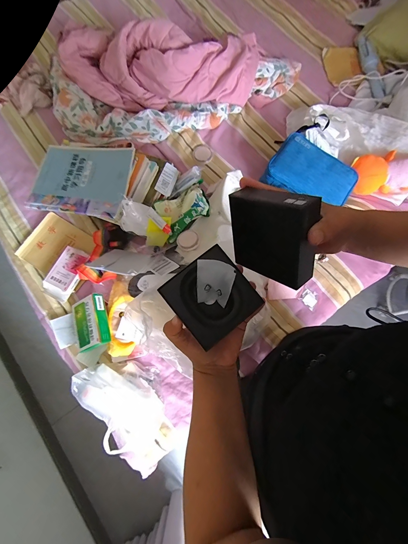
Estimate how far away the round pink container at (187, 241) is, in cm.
75.2
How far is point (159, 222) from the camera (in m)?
0.750
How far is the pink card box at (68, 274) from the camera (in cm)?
79.2
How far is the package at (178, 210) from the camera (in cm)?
77.8
